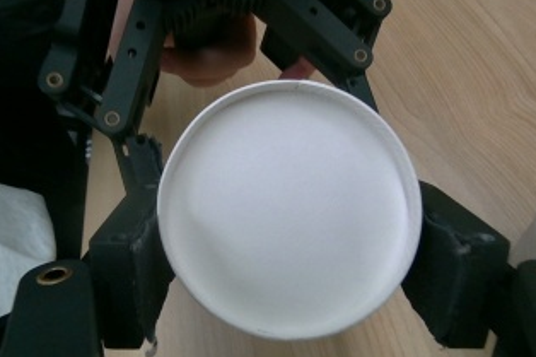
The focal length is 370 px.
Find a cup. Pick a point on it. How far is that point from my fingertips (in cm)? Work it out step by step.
Where the fingertips would meet: pixel (279, 204), depth ≈ 11.2 cm
Cup: pixel (289, 202), depth ≈ 7.7 cm
Ahead = object depth - fingertip depth = 7.7 - 11.2 = -3.5 cm
Right of the fingertips ≈ -0.1 cm
Down from the fingertips ≈ -0.2 cm
Total distance = √(ahead² + right² + down²) = √((-3.5)² + (-0.1)² + (-0.2)²) = 3.5 cm
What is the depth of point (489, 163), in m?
0.211
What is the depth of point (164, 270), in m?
0.083
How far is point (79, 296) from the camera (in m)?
0.061
